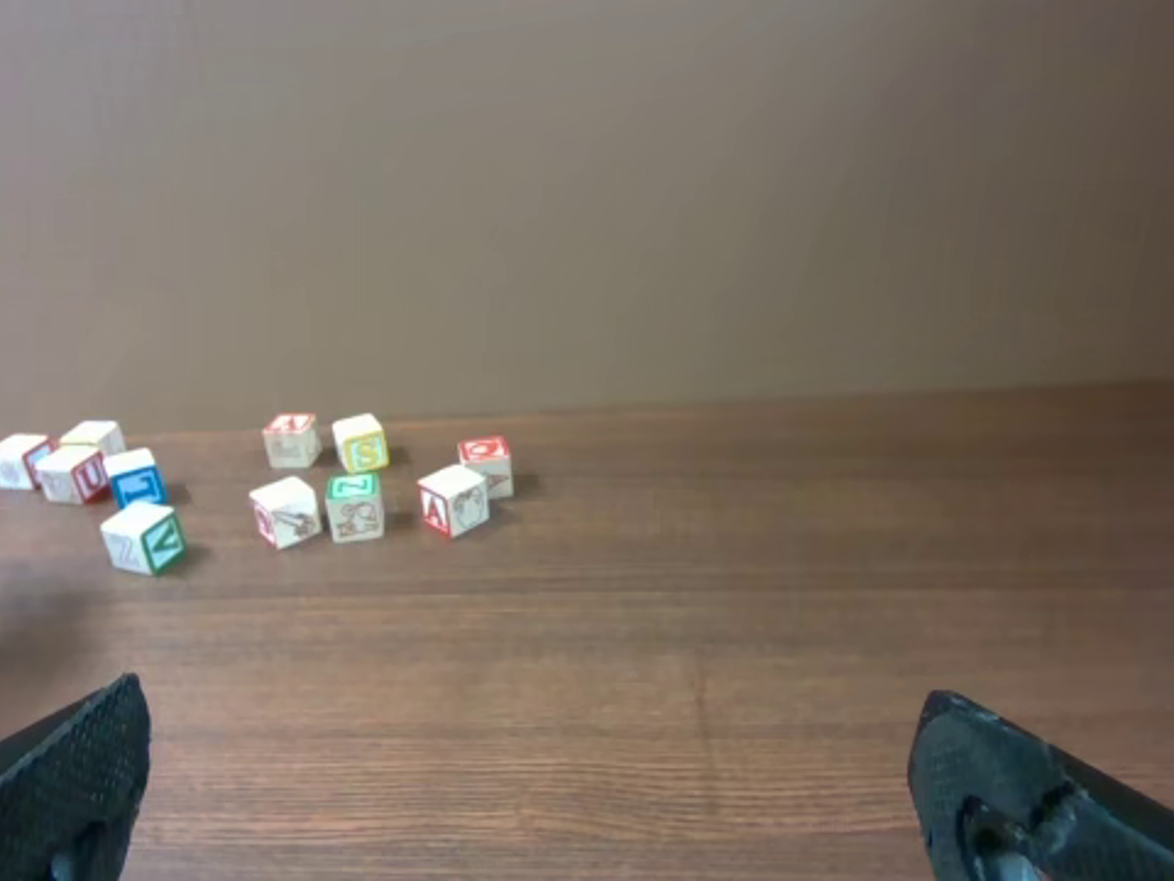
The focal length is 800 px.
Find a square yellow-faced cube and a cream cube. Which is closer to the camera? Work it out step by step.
Square yellow-faced cube: at (360, 436), depth ~ 54.5 cm
Cream cube: at (284, 502), depth ~ 46.8 cm
Compare the depths: 46.8 < 54.5
Closer to the camera: cream cube
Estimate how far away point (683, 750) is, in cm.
32.2
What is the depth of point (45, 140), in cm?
54.5
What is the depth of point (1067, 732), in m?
0.32
